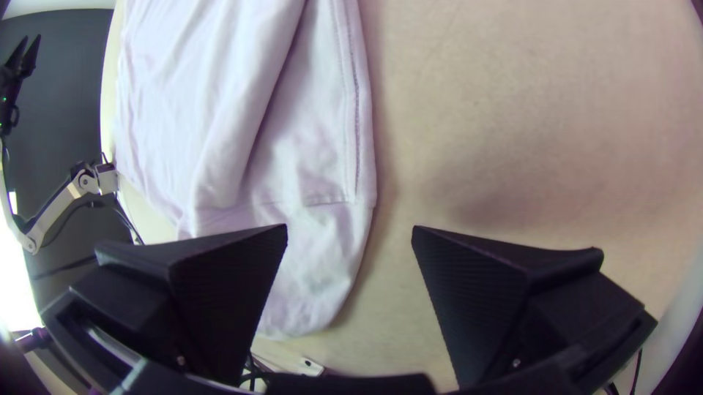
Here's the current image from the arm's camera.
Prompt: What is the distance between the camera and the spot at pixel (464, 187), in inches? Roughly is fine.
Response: 4 inches

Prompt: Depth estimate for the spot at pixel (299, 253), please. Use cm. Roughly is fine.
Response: 16 centimetres

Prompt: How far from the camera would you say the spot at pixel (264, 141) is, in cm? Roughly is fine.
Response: 16 centimetres

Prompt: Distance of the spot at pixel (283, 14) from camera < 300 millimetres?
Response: Yes

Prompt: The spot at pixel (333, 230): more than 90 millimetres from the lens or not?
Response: Yes

